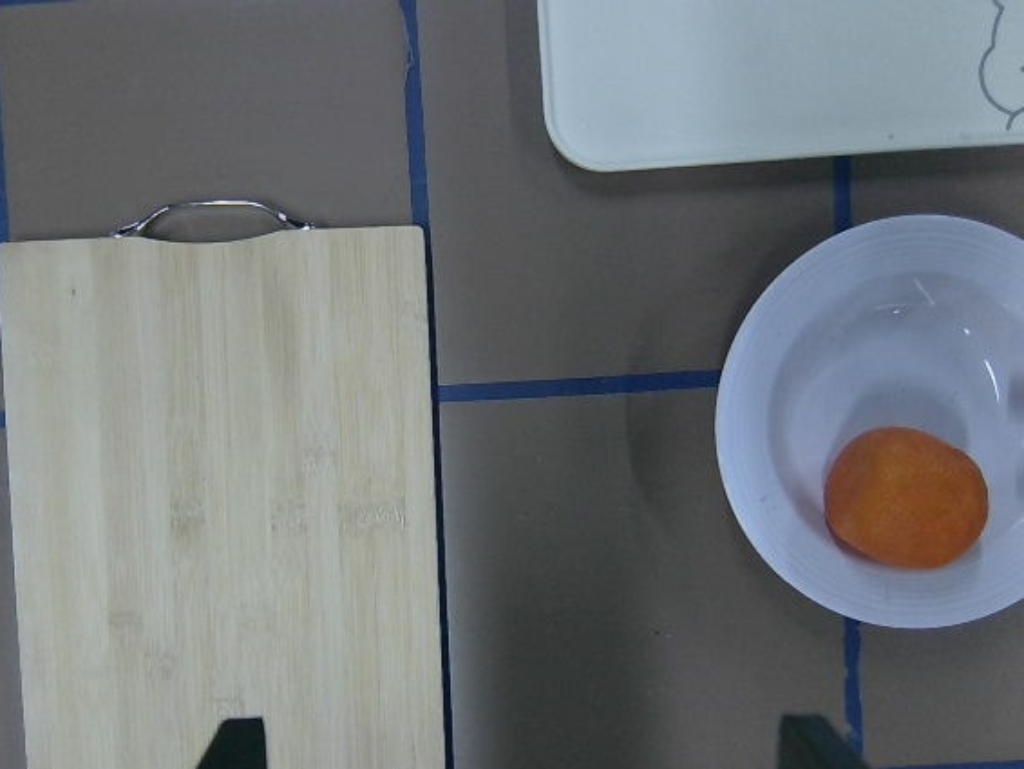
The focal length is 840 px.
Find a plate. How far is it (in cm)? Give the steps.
Location: (892, 326)
Endpoints: (869, 223), (869, 621)
Span in pixels = 621 - 223 = 398 px
Real span ~ 21.5 cm
Distance from the camera = focal length * real span / span in pixels = 840 * 21.5 / 398 = 45.4 cm
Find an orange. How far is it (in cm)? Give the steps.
Location: (905, 496)
Endpoints: (876, 560), (936, 439)
Span in pixels = sqrt((936 - 876)**2 + (560 - 439)**2) = 135 px
Real span ~ 7.0 cm
Distance from the camera = focal length * real span / span in pixels = 840 * 7.0 / 135 = 43.6 cm
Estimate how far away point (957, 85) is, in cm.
47.3
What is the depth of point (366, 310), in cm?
47.5
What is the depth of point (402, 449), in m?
0.478
